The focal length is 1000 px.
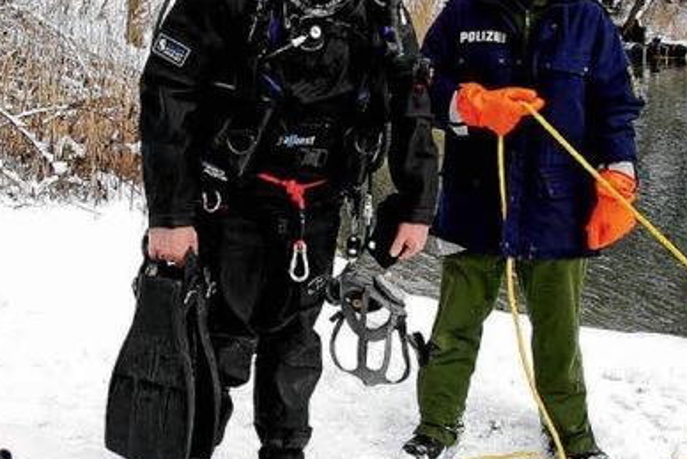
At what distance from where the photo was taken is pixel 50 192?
229 inches

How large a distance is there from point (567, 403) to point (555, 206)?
65cm

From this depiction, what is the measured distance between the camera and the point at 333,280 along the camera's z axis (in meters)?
2.92

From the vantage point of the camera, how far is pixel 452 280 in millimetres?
3240

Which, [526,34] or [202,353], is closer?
[202,353]

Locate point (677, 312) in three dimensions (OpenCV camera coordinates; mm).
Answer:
(2115, 528, 6427)

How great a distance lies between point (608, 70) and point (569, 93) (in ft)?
0.48

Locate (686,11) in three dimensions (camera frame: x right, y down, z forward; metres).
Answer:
(6.68, -4.25, 19.81)

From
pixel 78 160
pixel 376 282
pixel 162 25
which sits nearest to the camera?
pixel 162 25

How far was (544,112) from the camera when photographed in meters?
3.07

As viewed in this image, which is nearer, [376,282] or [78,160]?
[376,282]

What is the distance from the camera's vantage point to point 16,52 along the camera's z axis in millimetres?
6232

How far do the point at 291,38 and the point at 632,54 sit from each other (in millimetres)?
19711

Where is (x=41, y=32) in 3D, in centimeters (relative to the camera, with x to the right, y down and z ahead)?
(-191, -124, 630)

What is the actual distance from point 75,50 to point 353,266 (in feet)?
13.5

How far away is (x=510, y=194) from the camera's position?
3.10m

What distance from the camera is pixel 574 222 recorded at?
10.2 ft

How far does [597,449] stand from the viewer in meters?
3.27

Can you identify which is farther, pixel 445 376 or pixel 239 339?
pixel 445 376

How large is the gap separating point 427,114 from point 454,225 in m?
0.54

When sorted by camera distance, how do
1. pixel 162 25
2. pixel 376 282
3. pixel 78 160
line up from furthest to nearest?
pixel 78 160
pixel 376 282
pixel 162 25

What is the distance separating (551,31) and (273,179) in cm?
105

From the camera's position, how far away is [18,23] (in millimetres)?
6257
